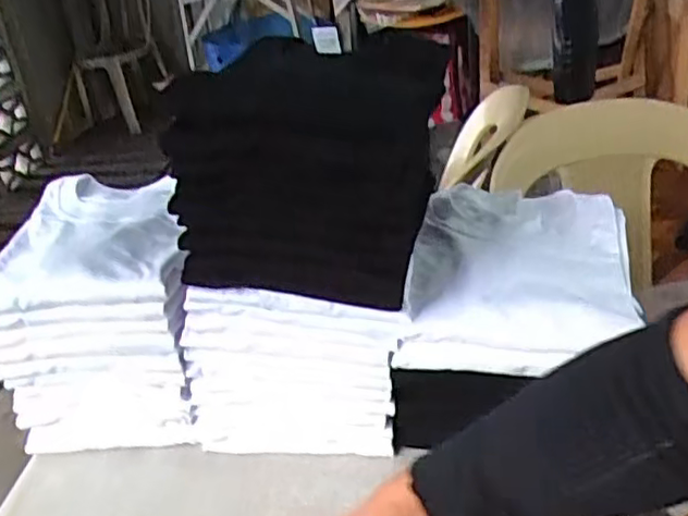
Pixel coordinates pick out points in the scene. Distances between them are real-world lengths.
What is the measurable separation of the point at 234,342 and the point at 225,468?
0.155 metres

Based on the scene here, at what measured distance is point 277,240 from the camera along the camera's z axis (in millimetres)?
596

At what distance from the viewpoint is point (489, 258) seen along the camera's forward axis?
70.4 centimetres

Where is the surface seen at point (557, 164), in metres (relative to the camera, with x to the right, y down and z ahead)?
(0.401, -0.174, 1.293)

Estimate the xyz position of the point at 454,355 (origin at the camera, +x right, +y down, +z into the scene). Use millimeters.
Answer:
(99, 88, 622)

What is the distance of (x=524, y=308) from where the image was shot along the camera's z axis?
2.033 feet

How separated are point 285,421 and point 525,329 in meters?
0.262

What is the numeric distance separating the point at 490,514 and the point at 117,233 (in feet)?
1.521

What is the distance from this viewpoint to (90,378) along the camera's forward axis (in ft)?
2.319

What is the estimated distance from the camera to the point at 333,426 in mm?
700

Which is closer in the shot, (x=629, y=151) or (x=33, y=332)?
(x=33, y=332)

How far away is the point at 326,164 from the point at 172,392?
0.298 m

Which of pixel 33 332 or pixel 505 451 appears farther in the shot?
pixel 33 332

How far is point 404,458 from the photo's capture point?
2.327 ft

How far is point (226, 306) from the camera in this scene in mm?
639

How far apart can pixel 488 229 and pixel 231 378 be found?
1.048 ft

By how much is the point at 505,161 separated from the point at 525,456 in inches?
36.55

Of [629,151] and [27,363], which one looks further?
[629,151]

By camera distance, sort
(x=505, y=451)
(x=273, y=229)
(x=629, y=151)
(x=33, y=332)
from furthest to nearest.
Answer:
(x=629, y=151) → (x=33, y=332) → (x=273, y=229) → (x=505, y=451)

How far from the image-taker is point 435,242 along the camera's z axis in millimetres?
739

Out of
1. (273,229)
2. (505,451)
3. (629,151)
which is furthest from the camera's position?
(629,151)

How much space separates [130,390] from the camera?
27.88 inches

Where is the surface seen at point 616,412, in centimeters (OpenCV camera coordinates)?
(14.6, 8.2, 37.0)
